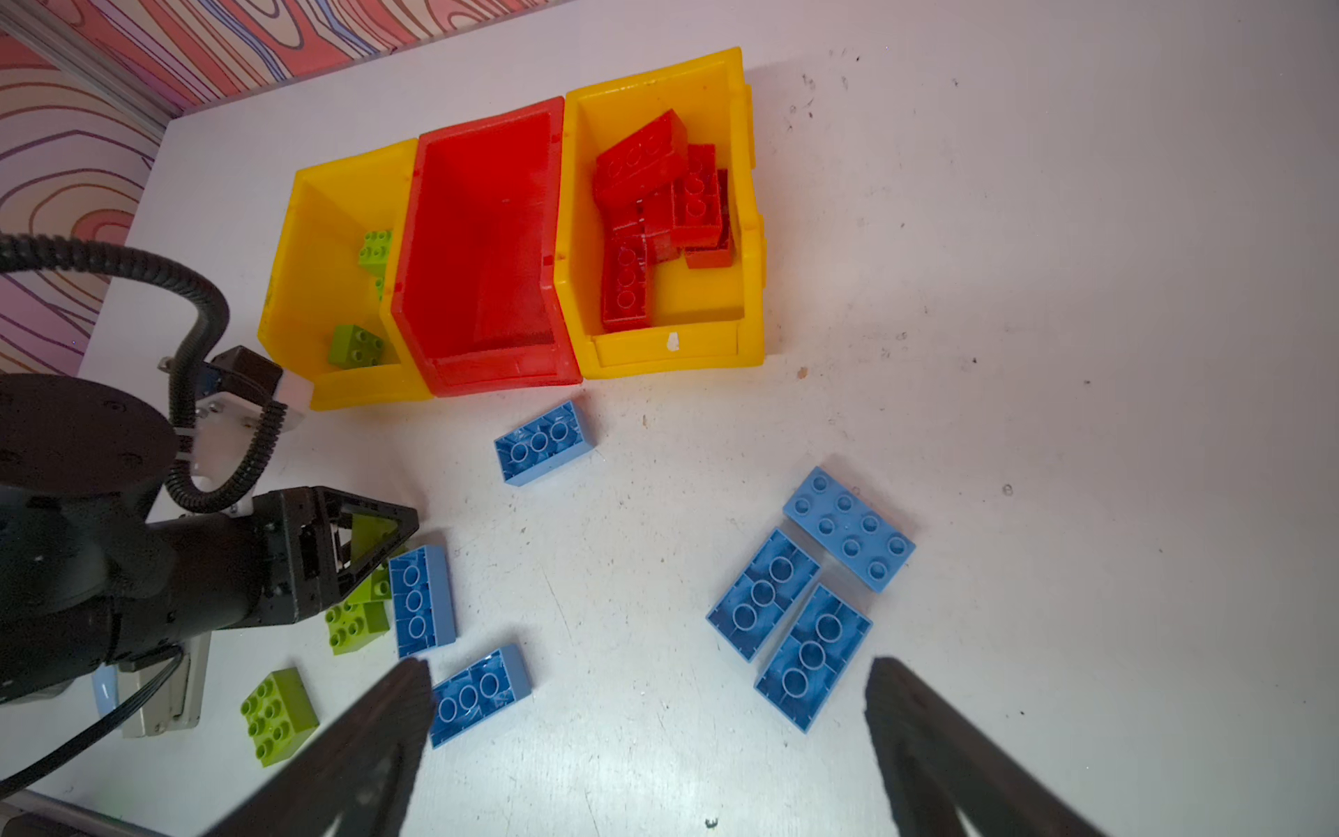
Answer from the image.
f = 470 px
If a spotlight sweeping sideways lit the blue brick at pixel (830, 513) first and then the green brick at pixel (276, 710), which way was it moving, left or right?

left

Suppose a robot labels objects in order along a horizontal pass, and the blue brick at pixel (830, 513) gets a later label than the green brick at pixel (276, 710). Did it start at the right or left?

left

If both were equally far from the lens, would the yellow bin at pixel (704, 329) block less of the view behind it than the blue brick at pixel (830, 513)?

no

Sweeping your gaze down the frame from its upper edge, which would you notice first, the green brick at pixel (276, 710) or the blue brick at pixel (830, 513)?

the blue brick

